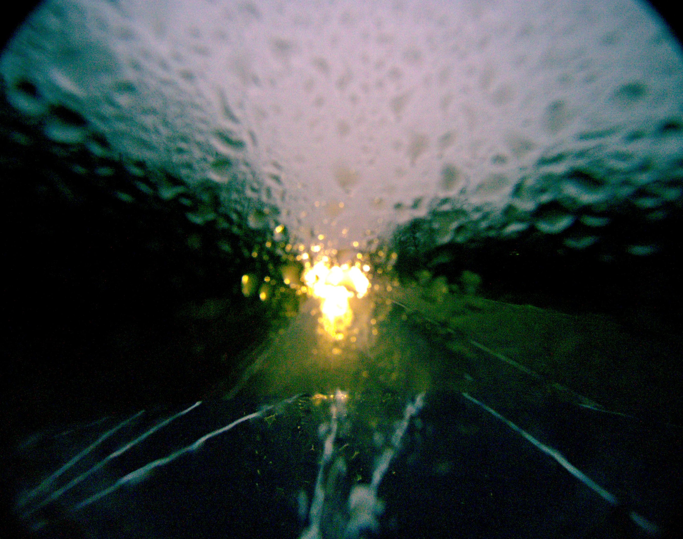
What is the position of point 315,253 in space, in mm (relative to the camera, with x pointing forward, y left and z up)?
(2912, 331, 234)

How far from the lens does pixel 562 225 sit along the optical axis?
1312 cm

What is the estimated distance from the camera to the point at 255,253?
23951 millimetres

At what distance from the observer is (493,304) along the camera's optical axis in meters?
10.00

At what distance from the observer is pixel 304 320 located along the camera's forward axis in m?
8.07

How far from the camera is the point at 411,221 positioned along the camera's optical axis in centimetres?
4907

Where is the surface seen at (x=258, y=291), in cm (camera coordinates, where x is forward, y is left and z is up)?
(1792, 634, -147)

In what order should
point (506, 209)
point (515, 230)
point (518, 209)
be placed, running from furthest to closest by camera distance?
point (506, 209) > point (518, 209) > point (515, 230)

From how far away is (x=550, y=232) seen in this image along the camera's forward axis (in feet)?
49.5

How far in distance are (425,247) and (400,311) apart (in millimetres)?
34407

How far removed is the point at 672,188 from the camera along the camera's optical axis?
9.19 m

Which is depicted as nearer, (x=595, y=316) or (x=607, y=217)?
(x=595, y=316)

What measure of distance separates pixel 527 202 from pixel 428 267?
40.6 feet

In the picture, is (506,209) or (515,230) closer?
(515,230)

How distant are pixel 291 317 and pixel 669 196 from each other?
625 inches

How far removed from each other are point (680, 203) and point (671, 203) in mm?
253

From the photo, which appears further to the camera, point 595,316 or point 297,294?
point 297,294

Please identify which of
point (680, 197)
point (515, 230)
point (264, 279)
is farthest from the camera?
point (264, 279)

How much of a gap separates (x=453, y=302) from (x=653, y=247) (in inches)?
342

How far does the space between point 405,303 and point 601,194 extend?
62.6 ft

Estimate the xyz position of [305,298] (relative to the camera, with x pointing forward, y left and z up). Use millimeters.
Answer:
(14766, 2336, -1637)

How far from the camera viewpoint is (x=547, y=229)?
14314 mm

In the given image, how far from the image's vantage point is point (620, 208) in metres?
10.3
